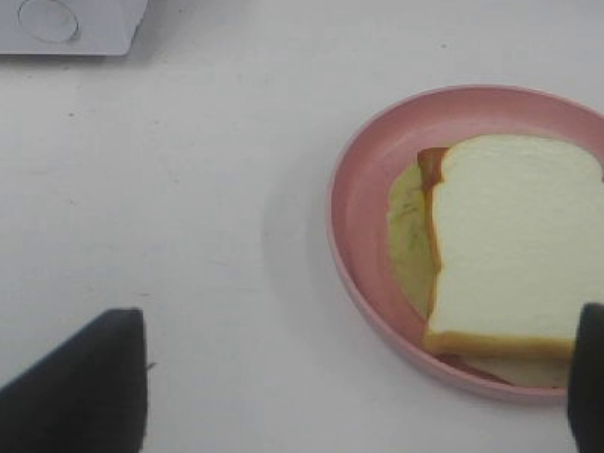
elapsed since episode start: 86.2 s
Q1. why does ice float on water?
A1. Ice is less dense than liquid water, so it floats.

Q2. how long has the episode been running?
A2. It's been running for 86.2 s.

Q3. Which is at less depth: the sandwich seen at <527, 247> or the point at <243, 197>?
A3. The sandwich seen at <527, 247>.

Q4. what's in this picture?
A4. A wrist-camera style view of a sandwich, possibly a toy one, in a pink dish on a white tabletop.

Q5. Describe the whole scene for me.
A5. A pink round dish sits on a scuffed white surface, holding a slice of white bread on top of other flat food-like pieces. Part of a light grey object with a circular feature shows at the top left. Dark gripper fingers poke in at the lower left and right edges.

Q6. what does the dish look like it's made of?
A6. Plastic, by the look of it

